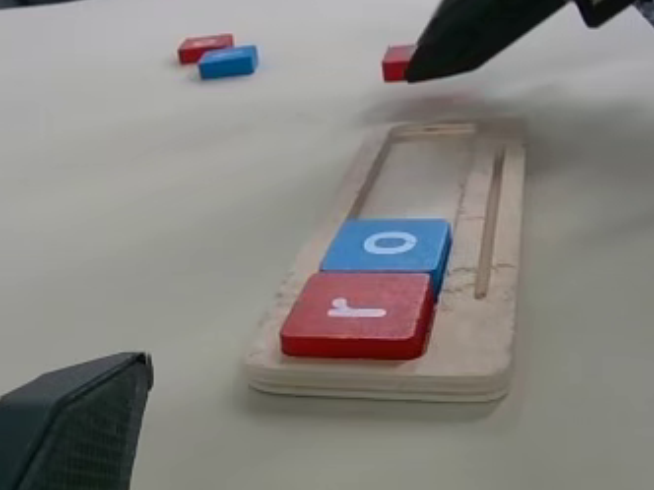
1. Work out how far the spot at (471, 333) is from the camera's viewpoint. Answer in mm.
About 176 mm.
2. is the spot at (89, 345) nearer to camera compared to the spot at (625, 71)
yes
3. Depth reading at the spot at (385, 272)? Answer in mm.
I'd say 199 mm.
4. The spot at (87, 477) closer than the spot at (574, 431)?
yes
5. Range to the spot at (501, 274)? Answer in mm.
Estimated at 199 mm.
